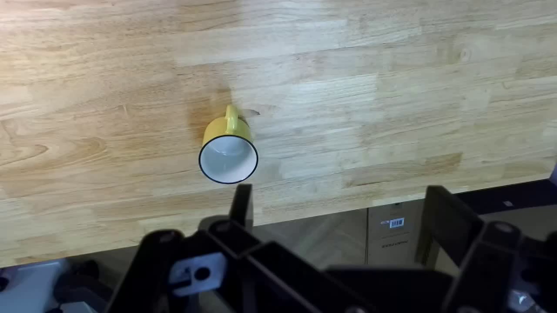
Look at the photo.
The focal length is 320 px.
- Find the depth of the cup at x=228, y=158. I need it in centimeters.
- 58.4 cm
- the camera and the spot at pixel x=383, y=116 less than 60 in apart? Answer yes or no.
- yes
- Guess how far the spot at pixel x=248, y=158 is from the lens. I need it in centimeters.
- 56.7 cm
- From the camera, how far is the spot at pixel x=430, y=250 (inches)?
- 70.9 in
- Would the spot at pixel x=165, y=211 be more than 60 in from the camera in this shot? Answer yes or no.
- no
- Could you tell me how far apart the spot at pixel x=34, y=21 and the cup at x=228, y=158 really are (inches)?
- 13.6 in
